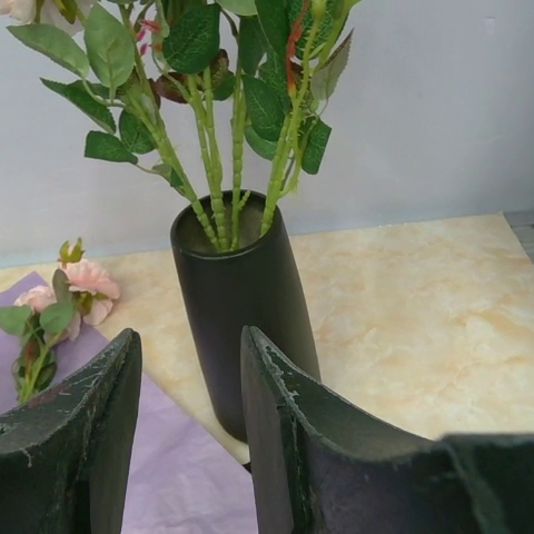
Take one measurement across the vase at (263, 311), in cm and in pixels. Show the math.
Actual span ≈ 8.2 cm
Edge pixels: (190, 330), (305, 301)
Span in the image = √((305 − 190)² + (330 − 301)²) = 119 px
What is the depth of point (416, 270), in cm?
52.5
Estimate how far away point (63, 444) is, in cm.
6.6
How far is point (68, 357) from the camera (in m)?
0.533
